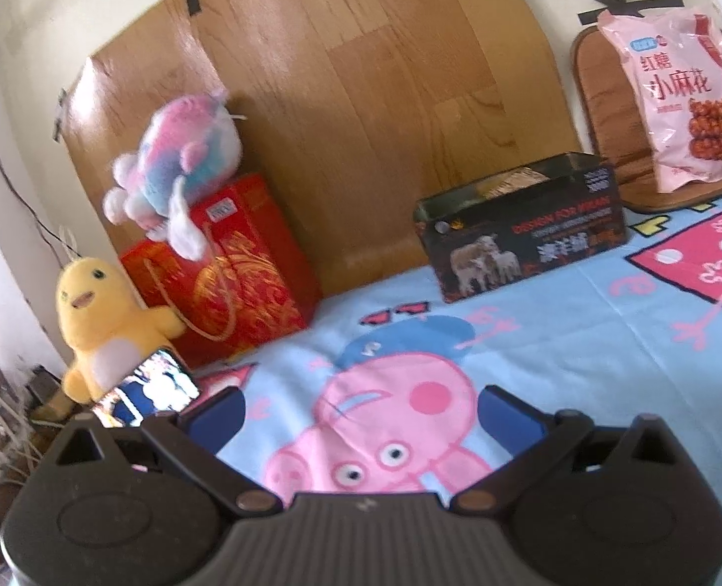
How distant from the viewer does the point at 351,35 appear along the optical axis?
0.374 metres

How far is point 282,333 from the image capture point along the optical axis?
1.476 feet

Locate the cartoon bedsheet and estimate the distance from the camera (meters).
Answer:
[557,360], 0.214 meters

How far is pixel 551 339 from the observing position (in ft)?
0.766

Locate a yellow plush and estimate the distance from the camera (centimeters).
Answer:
[98, 320], 34.3 centimeters

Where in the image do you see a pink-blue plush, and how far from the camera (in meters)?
(183, 156), 0.334 meters

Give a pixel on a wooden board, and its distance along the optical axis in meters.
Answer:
[357,86], 0.407 meters

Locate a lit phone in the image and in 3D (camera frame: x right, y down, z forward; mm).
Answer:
[150,395], at (-242, 115, 365)

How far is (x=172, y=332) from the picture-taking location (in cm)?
43.0

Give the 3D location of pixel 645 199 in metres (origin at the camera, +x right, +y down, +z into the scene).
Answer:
(0.338, -0.115, 0.336)

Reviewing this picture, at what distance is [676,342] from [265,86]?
0.509 m

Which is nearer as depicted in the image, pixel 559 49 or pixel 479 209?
pixel 479 209

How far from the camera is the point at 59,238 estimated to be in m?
0.548

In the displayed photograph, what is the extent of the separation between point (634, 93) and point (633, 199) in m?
0.137

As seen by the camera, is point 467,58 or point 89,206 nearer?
point 467,58

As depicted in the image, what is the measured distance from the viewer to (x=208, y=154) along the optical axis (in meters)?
0.362

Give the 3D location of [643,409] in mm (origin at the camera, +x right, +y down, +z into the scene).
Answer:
(150, 61, 147)

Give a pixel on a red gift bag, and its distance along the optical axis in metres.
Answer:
[228, 270], 0.416 metres

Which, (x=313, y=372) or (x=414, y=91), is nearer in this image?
(x=313, y=372)

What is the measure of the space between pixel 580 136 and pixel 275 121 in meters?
0.408

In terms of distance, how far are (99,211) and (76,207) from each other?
0.072 m

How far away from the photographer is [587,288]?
261mm

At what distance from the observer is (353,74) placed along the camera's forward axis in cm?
40.1
